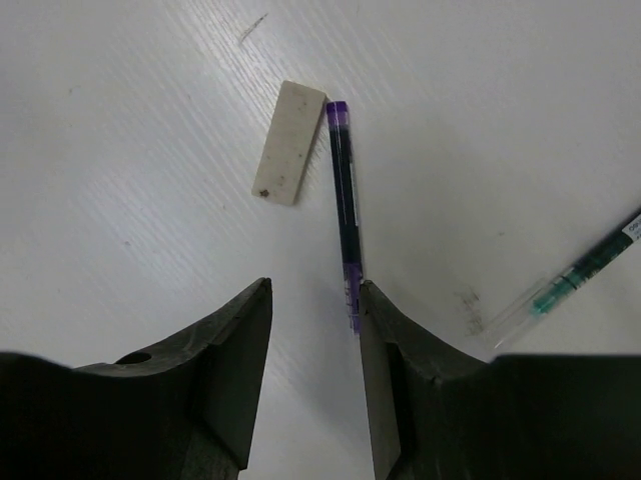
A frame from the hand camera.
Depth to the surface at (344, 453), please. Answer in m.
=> 0.220
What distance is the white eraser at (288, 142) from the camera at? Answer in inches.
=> 7.1
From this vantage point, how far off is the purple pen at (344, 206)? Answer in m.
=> 0.188
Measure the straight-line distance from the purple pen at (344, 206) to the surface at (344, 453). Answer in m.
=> 0.141
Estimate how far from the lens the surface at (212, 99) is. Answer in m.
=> 0.187
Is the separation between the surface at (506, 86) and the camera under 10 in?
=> Yep.
